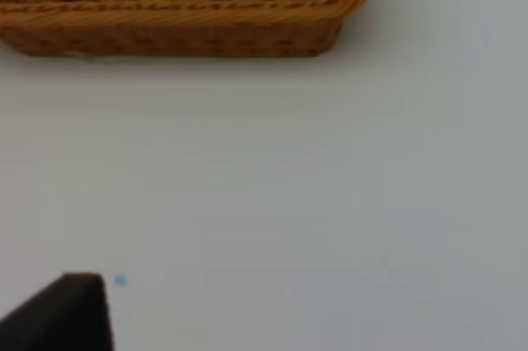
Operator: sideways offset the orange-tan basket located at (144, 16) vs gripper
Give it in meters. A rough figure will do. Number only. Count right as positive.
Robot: -0.14
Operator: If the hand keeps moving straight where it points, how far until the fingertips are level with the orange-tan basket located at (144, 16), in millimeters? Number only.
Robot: 372
